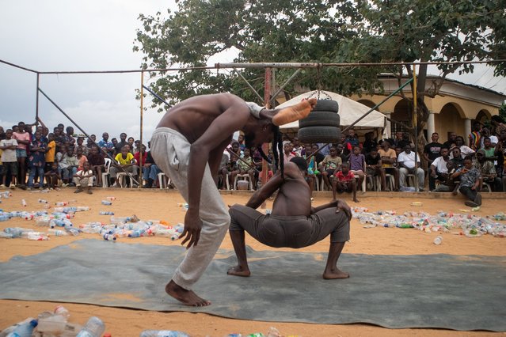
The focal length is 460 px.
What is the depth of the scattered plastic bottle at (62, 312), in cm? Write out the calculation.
Edges: (54, 310), (69, 315)
Actual span ≈ 11.3 cm
Apparent span = sqrt((69 - 54)^2 + (315 - 310)^2) = 16 px
Distance = focal length * actual span / apparent span = 460 * 11.3 / 16 = 324.9 cm
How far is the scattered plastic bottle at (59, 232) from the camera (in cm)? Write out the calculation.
Edges: (47, 231), (68, 233)
Actual span ≈ 31.4 cm
Apparent span = sqrt((68 - 47)^2 + (233 - 231)^2) = 21 px
Distance = focal length * actual span / apparent span = 460 * 31.4 / 21 = 687.8 cm
